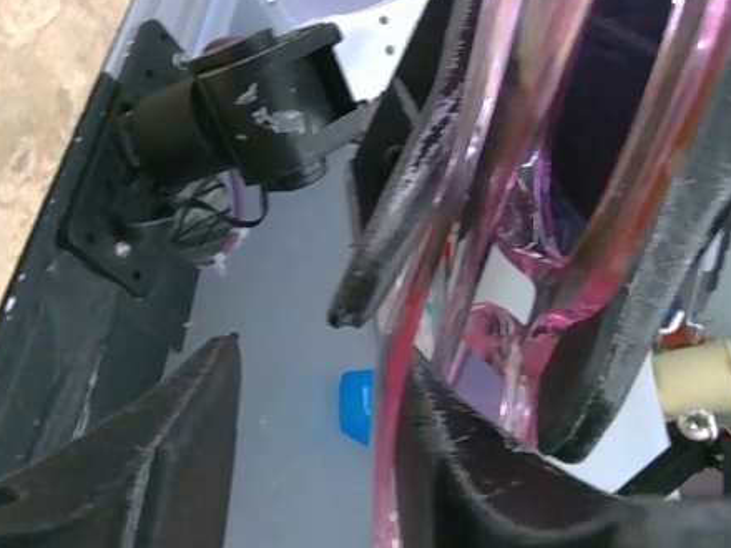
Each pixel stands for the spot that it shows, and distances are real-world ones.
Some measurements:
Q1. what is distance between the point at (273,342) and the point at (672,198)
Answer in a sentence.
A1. Measured point to point, the point at (273,342) and the point at (672,198) are 18.8 inches apart.

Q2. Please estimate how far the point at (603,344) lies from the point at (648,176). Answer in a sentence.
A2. The direct distance between the point at (603,344) and the point at (648,176) works out to 1.1 inches.

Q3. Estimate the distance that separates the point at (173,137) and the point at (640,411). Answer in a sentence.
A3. The point at (640,411) lies at a distance from the point at (173,137) of about 87.7 inches.

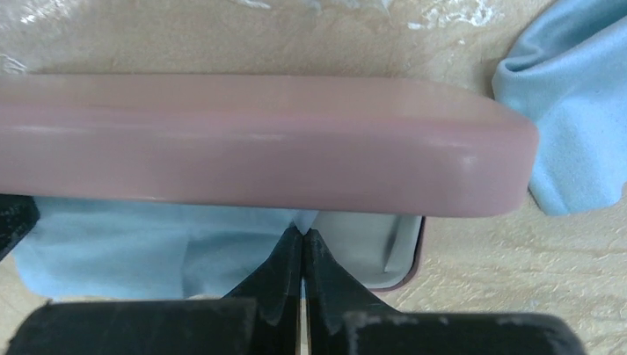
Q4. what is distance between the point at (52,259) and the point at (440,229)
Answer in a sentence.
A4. Measured point to point, the point at (52,259) and the point at (440,229) are 6.4 inches apart.

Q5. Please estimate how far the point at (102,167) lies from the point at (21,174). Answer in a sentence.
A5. The direct distance between the point at (102,167) and the point at (21,174) works out to 0.7 inches.

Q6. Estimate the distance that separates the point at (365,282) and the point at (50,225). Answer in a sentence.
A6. The point at (50,225) lies at a distance from the point at (365,282) of about 5.1 inches.

